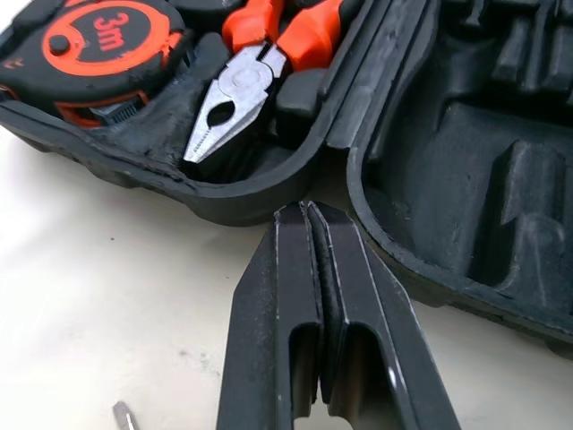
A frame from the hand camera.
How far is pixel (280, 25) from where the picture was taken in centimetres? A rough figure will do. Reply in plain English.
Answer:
The depth of pixel (280, 25) is 14 centimetres.
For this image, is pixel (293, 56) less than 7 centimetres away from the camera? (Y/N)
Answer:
N
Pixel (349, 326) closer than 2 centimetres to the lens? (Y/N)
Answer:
N
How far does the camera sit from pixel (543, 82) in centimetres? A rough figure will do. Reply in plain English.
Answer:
The depth at pixel (543, 82) is 11 centimetres.
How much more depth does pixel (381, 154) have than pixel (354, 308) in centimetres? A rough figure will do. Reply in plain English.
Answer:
Seen from the camera, pixel (381, 154) lies further off than pixel (354, 308) by about 4 centimetres.
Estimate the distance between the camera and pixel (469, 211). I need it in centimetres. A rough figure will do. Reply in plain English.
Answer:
From the lens, pixel (469, 211) is about 11 centimetres away.
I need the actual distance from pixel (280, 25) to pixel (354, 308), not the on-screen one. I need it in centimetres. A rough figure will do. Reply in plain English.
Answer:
Between pixel (280, 25) and pixel (354, 308), the distance is 12 centimetres.
